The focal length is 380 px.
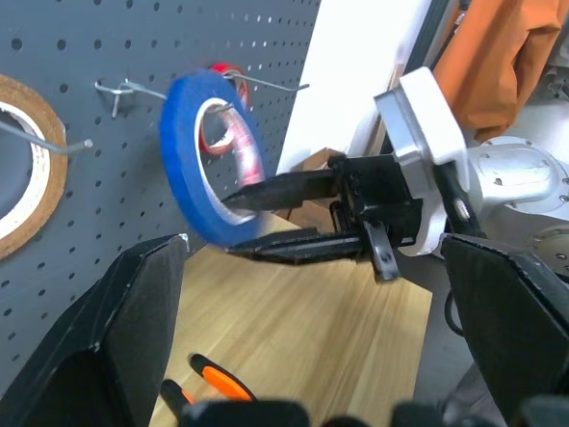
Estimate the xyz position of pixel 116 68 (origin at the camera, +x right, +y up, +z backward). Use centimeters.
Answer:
(-11.7, 10.0, -26.1)

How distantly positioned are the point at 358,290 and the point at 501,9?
107.9 centimetres

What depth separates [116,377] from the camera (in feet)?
0.210

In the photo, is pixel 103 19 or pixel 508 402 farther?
pixel 103 19

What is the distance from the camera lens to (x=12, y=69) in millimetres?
202

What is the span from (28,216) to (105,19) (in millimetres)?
136

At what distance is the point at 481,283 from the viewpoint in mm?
86

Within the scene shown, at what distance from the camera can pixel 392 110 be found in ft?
0.611

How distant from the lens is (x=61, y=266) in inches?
11.42

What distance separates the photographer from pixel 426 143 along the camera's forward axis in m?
0.177

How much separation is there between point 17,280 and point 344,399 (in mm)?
286

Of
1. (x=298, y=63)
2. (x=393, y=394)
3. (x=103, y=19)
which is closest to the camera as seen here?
(x=103, y=19)

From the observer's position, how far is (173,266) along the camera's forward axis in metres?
0.095

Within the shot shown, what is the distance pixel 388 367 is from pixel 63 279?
318 mm

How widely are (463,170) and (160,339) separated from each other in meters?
0.166

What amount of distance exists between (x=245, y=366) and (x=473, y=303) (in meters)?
0.302

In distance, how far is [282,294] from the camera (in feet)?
1.456

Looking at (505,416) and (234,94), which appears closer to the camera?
(505,416)

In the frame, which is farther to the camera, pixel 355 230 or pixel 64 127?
pixel 64 127

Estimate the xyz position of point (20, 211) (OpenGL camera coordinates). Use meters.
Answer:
(-0.166, 0.001, -0.237)

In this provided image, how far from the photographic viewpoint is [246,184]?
9.22 inches

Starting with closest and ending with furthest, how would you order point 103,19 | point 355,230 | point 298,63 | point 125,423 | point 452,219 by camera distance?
point 125,423
point 452,219
point 355,230
point 103,19
point 298,63

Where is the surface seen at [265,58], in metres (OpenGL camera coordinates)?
(-0.022, 0.177, -0.433)
